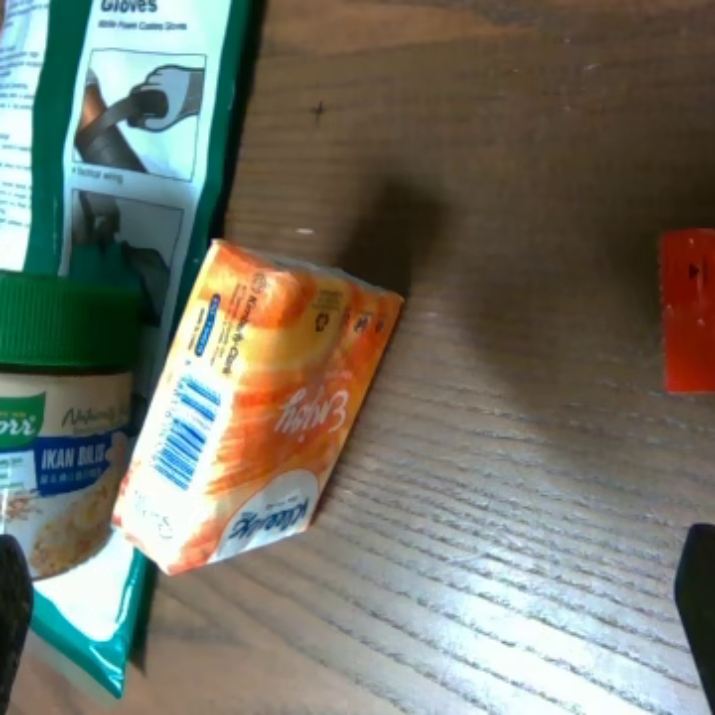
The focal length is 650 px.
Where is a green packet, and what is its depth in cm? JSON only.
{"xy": [102, 145], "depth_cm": 21.5}
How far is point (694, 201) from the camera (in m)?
0.137
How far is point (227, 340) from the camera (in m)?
0.136
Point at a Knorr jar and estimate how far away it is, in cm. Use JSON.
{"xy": [4, 408], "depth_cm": 16.5}
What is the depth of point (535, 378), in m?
0.154
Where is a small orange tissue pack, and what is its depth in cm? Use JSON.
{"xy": [288, 324], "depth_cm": 13.5}
